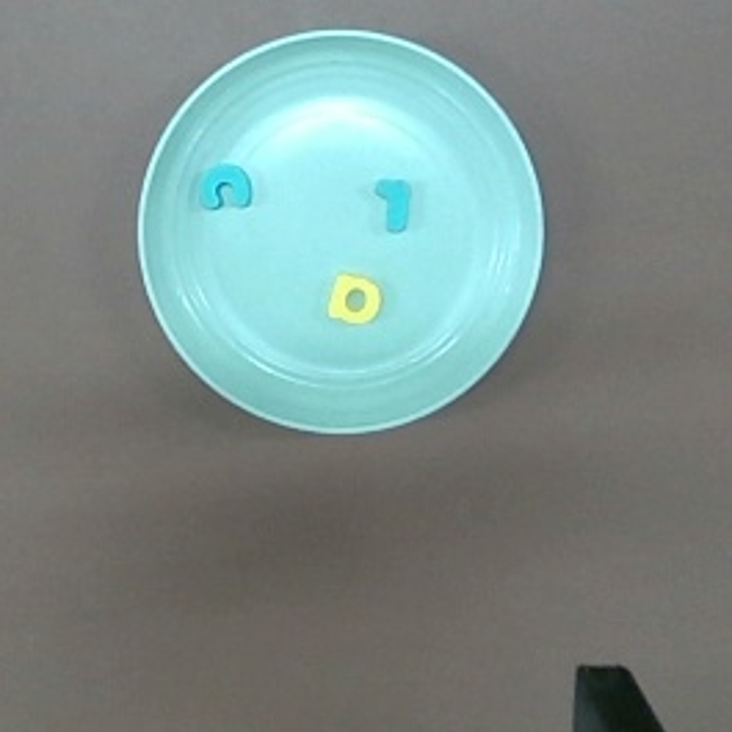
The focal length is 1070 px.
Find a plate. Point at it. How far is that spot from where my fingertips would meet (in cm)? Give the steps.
Where the fingertips would meet: at (261, 690), depth ≈ 16.4 cm
Plate: at (341, 197), depth ≈ 53.8 cm
Ahead = object depth - fingertip depth = 53.8 - 16.4 = 37.4 cm
Right of the fingertips ≈ 1.6 cm
Down from the fingertips ≈ -10.6 cm
Straight-line distance = √(ahead² + right² + down²) = √(37.4² + 1.6² + (-10.6)²) = 38.9 cm
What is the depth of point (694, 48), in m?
0.53
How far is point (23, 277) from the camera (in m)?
0.55
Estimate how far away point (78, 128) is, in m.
0.54
